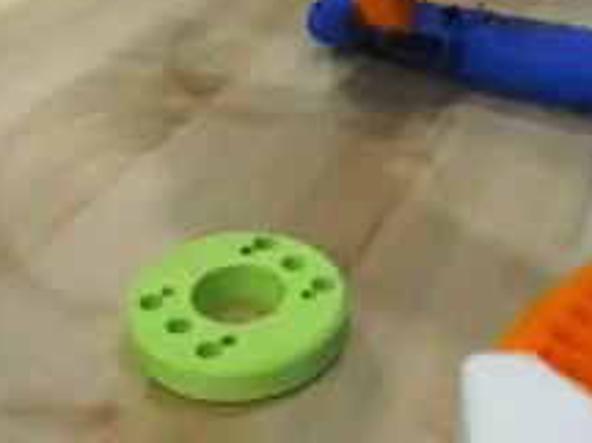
Q1. Of the green disc near column 235, row 312 and the blue screwdriver near column 483, row 45, which is a longer way from the camera?
A1. the blue screwdriver

Q2. the depth at the spot at column 342, row 185, in centimetres?
A2. 50.6cm

Q3. Can you tell how much farther the camera is from the spot at column 251, row 130 than from the spot at column 304, row 279, in centimetres?
A3. 13.6cm

Q4. How far off is the green disc near column 235, row 312 from the spot at column 304, row 279, in centimetres?
A4. 3.3cm

